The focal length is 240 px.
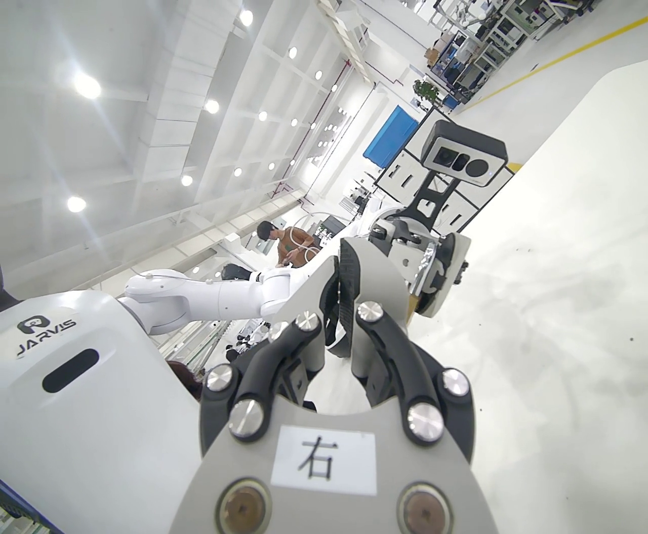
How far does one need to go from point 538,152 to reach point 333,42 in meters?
6.167

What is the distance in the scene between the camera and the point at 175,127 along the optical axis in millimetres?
3249

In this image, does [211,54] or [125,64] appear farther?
[211,54]

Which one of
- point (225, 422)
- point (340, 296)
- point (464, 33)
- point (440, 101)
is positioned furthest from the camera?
point (440, 101)

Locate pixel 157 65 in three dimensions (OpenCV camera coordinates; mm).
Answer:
(-1952, -2210, 2696)

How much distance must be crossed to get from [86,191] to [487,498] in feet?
13.711

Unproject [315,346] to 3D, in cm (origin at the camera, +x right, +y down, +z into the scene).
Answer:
(-0.2, 3.3, 8.4)

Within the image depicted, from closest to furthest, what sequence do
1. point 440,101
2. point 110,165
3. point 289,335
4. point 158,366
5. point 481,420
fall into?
point 289,335
point 481,420
point 158,366
point 110,165
point 440,101

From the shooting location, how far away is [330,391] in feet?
2.197

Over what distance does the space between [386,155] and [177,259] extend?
425.5 cm

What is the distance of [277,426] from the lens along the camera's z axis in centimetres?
5.6

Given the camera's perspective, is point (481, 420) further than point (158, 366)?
No

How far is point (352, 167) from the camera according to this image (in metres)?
5.954

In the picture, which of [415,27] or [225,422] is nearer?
[225,422]

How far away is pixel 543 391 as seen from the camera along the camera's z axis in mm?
205

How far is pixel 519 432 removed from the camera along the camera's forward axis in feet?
0.656

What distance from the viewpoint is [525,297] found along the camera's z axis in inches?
11.45

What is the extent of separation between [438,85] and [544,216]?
6224 millimetres

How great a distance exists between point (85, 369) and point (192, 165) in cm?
452.2

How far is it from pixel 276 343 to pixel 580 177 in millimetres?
471

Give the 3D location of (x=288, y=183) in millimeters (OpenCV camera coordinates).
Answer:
(-896, -1834, 6445)

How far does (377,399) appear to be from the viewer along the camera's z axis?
81mm

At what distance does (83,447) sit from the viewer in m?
0.254
